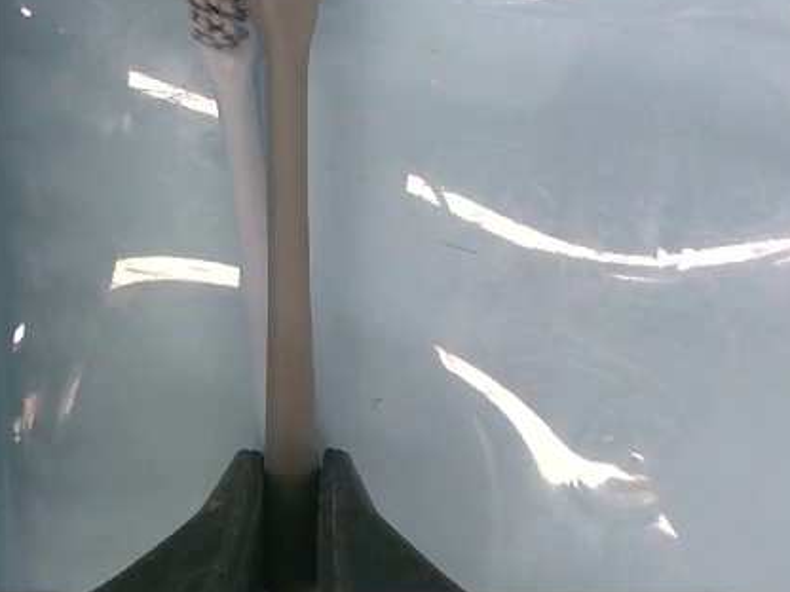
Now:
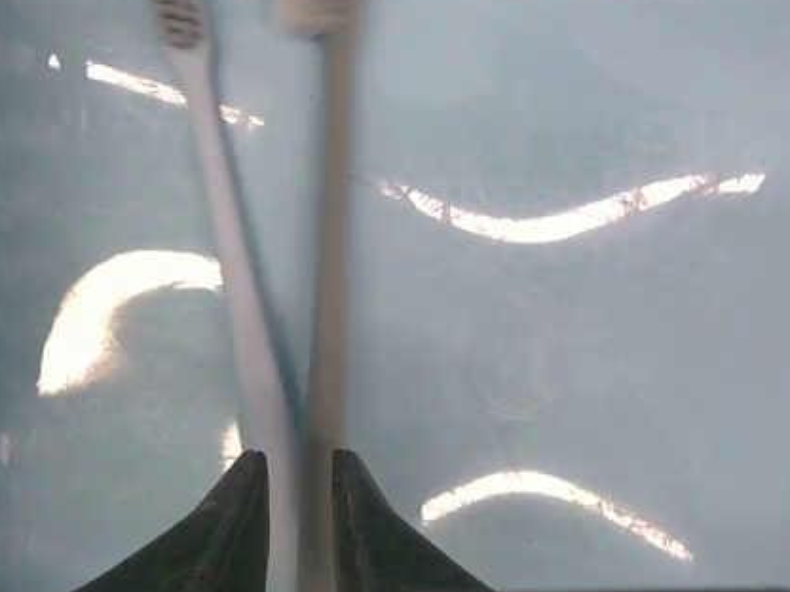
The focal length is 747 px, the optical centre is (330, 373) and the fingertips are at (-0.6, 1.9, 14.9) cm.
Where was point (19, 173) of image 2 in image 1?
[50, 220]
